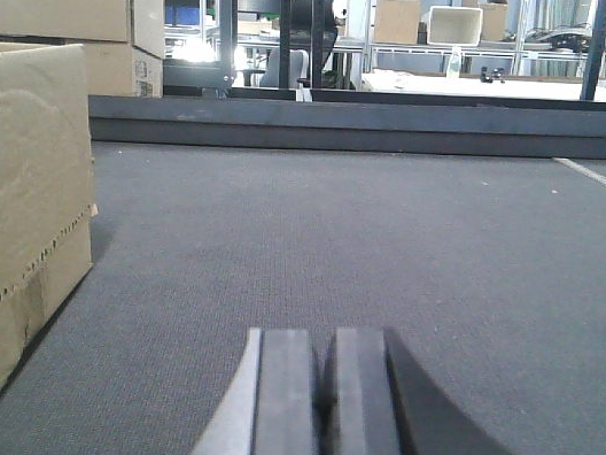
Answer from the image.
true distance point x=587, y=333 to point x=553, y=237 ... 21 centimeters
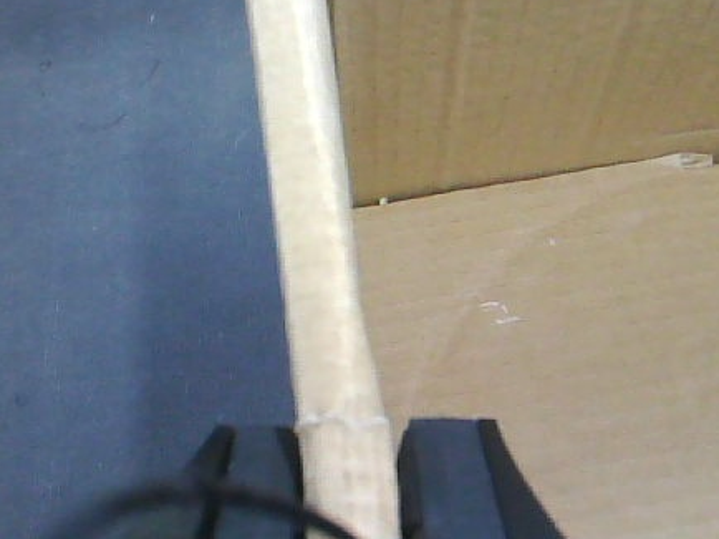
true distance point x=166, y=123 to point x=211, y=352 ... 24 centimeters
